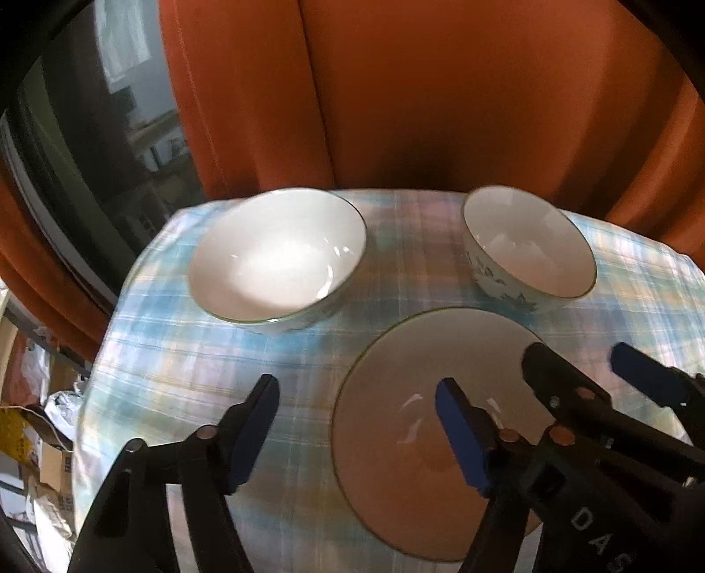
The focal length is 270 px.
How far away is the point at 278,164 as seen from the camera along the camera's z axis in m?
0.274

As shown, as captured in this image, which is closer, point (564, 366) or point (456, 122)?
point (564, 366)

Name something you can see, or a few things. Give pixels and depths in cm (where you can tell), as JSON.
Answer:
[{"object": "plaid-clothed table", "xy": [185, 366], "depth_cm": 19.5}, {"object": "dark window", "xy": [88, 132]}]

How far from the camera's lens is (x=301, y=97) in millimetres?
200

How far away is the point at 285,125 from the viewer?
22.8 cm

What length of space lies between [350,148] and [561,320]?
282 mm

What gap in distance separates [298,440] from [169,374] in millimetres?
130

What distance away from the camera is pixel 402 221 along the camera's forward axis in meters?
0.271

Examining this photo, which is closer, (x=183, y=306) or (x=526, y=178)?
(x=183, y=306)

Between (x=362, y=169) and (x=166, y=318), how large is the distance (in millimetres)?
269

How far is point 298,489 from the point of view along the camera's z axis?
0.147 meters

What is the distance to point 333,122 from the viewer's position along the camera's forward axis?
233 mm

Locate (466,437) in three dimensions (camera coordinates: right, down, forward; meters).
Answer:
(0.035, 0.041, 0.075)

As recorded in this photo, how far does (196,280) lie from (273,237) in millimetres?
77

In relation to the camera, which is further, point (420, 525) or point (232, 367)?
point (232, 367)

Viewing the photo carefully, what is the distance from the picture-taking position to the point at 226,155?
10.98 inches

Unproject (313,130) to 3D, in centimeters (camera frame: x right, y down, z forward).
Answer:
(-4.4, -18.6, 23.6)

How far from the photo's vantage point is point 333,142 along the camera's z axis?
0.256 meters
